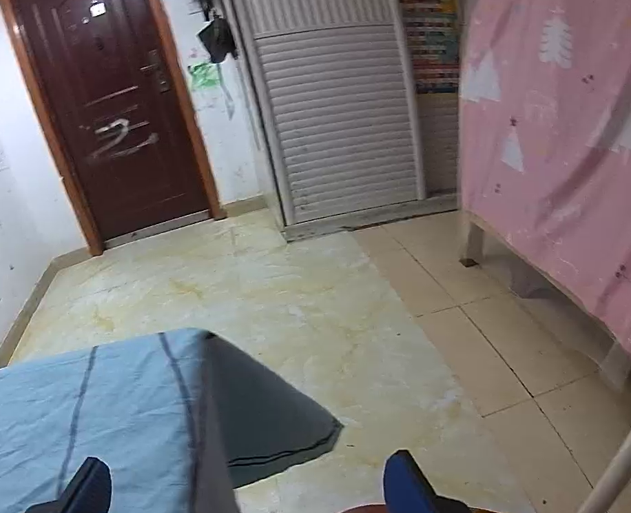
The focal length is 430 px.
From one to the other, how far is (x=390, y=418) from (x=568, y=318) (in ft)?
2.617

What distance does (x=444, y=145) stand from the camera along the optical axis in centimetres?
219.8

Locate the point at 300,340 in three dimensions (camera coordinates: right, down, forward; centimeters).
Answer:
(-5.3, 29.3, 146.8)

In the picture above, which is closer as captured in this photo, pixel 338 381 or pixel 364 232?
pixel 338 381

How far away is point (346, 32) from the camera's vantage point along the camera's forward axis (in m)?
1.798

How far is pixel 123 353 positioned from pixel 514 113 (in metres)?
1.397

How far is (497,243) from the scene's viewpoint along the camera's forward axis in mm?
1805

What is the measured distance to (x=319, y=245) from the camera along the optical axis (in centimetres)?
210.6

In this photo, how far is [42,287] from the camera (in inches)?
85.35

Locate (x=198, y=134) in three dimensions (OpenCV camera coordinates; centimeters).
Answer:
(-66.0, -74.5, 238.7)

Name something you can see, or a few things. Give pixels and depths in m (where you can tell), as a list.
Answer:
- brown door (111, 103): 2.224 m
- pink curtain (621, 110)
- tiled floor (242, 289): 1.824 m

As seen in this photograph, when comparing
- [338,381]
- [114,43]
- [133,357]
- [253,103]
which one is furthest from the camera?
[114,43]

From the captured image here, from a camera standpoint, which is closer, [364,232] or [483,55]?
[483,55]

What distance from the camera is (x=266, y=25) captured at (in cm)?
170.0

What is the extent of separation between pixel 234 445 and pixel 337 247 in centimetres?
173.1

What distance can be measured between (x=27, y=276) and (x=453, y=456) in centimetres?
232.3

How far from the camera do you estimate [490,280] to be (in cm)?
166.4

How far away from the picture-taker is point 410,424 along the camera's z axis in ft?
3.558
